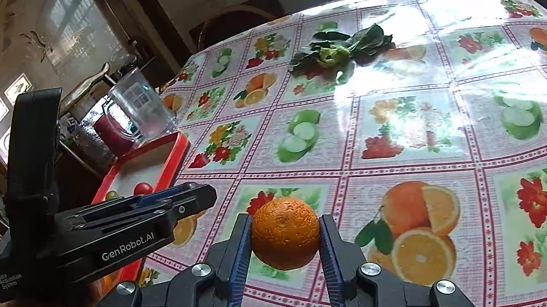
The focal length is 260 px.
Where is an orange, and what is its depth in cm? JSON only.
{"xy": [285, 233], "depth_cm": 10.6}
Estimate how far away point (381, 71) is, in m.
0.319
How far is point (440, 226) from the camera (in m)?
0.158
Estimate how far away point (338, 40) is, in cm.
39.8
